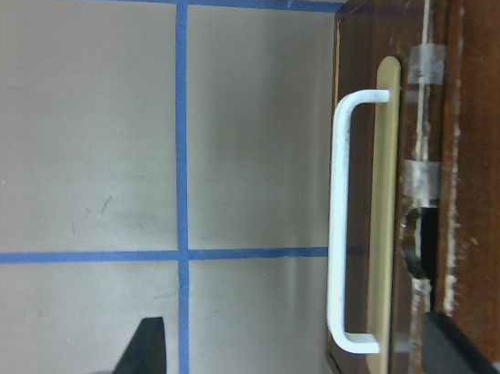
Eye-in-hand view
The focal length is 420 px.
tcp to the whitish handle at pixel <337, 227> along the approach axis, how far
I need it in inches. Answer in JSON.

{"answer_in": 4.0}

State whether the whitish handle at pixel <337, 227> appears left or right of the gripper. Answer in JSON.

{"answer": "right"}

